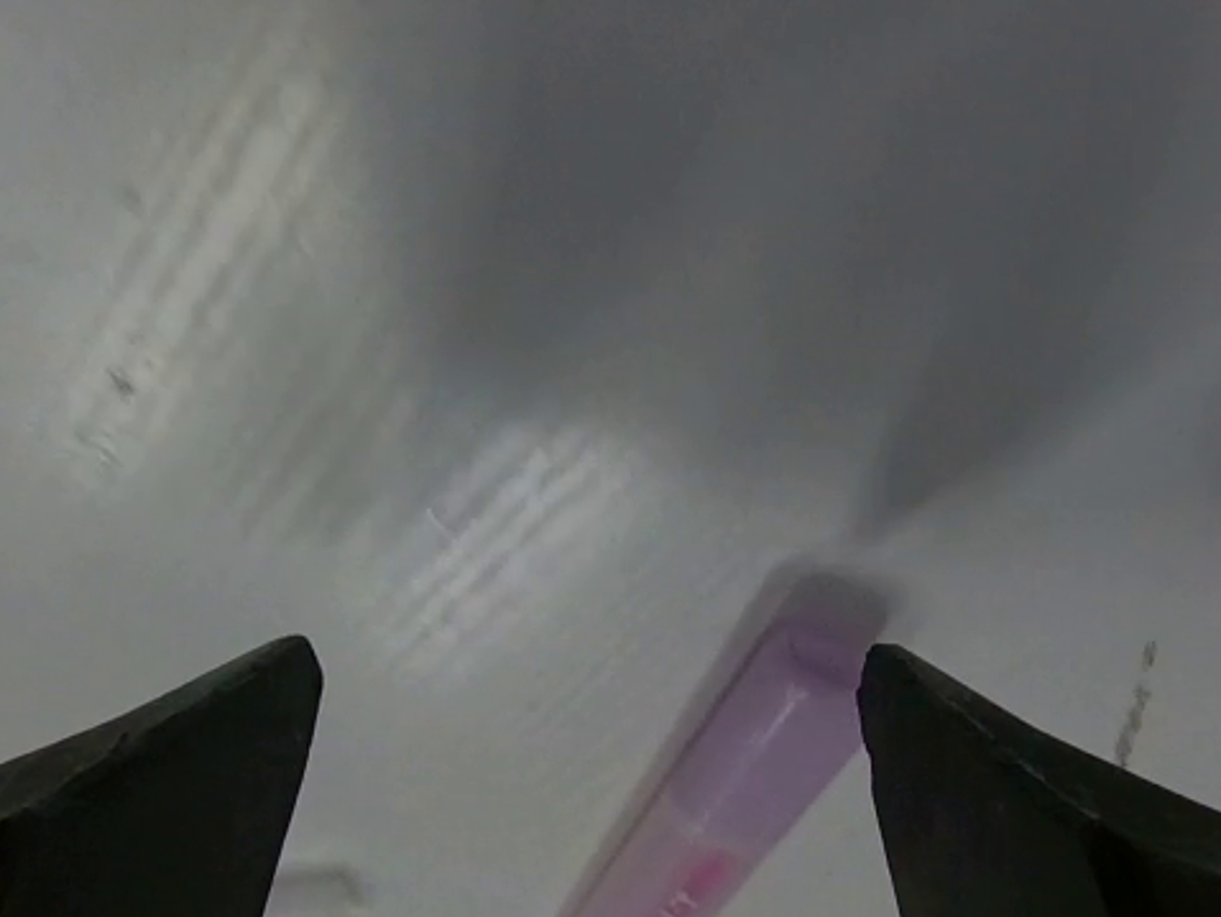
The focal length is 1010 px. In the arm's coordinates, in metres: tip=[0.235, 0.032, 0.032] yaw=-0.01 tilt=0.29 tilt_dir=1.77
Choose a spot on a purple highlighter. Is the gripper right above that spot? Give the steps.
Purple highlighter: pixel (780, 734)
Spot straight below the gripper: (598, 580)
Gap right in the picture ~ 0.032 m
Gap up in the picture ~ -0.027 m
Picture right, in the arm's axes = (cos(yaw), sin(yaw)) = (cos(-0.01), sin(-0.01)) = (1.000, -0.010)
Picture up, in the arm's axes = (-sin(yaw), cos(yaw)) = (0.010, 1.000)
Move = gap right * picture right + gap up * picture up = 0.032 * (1.000, -0.010) + (-0.027) * (0.010, 1.000) = (0.032, -0.027) m
Goal = tip + move = (0.235, 0.032) + (0.032, -0.027) = (0.267, 0.005) m
Length of the move = sqrt(0.032**2 + (-0.027)**2) = 0.042 m
Lined up (within 0.02 m)? 0.042 >= 0.02, so no
